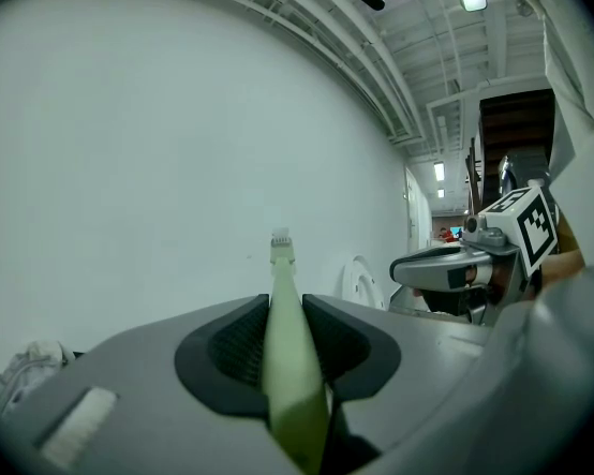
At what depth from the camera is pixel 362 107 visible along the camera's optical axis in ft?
4.182

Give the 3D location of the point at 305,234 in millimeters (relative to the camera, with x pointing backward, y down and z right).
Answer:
(-792, -15, 39)

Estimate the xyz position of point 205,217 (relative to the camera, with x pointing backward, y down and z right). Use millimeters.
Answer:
(-488, -64, -305)

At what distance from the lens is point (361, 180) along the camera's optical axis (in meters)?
1.183

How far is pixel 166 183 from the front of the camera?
1.301ft

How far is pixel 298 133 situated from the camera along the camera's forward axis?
740 mm

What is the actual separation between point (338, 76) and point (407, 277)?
5.501 ft

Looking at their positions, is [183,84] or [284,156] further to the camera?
[284,156]

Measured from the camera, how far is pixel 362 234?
120.0 centimetres

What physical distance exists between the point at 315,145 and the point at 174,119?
2.308 ft

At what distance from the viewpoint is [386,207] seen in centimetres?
156.3

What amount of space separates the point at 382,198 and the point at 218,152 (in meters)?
1.491

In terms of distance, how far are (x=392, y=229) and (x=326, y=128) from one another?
1348mm

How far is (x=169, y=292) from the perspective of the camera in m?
0.420

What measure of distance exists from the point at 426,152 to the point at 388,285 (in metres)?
2.255

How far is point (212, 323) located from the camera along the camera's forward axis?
2.79 inches

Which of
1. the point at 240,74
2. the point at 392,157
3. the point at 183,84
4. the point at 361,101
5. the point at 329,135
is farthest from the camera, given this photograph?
the point at 392,157

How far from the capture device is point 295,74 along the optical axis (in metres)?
0.700

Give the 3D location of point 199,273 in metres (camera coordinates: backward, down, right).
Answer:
(-0.484, 0.128, -0.318)

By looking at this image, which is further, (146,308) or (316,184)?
(316,184)

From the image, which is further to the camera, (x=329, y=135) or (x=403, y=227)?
(x=403, y=227)

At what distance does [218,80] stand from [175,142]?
345 millimetres

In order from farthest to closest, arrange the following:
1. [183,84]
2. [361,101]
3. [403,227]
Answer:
[403,227]
[361,101]
[183,84]
